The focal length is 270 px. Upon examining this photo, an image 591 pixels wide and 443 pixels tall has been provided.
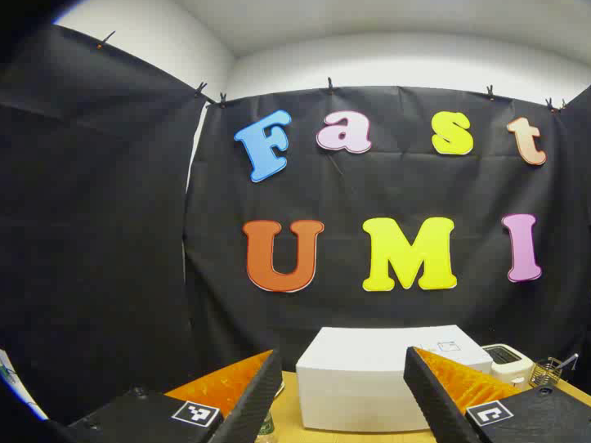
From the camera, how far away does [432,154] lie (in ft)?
2.83

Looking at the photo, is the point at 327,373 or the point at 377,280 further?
the point at 377,280

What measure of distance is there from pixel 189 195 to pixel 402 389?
3.661ft

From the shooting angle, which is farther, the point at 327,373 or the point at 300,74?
the point at 300,74

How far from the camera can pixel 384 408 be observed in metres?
0.35

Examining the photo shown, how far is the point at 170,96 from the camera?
3.417 ft

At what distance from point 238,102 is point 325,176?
70.0cm

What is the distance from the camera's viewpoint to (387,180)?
89.4cm

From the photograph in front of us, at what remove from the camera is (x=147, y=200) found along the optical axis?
0.94 meters

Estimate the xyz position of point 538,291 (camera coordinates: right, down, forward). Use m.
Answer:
(0.855, 0.279, 0.599)

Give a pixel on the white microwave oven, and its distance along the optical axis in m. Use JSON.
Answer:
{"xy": [360, 396], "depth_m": 0.369}

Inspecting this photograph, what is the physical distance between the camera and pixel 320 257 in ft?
2.94

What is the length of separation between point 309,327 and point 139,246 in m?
0.73

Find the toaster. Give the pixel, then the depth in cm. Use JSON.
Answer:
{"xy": [511, 362], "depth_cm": 36.8}

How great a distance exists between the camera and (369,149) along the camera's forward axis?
3.084 feet

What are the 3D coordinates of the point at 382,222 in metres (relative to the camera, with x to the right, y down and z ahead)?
(0.300, 0.003, 0.862)

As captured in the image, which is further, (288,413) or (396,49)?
(396,49)

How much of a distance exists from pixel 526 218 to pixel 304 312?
91.3cm

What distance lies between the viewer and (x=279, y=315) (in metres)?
0.89
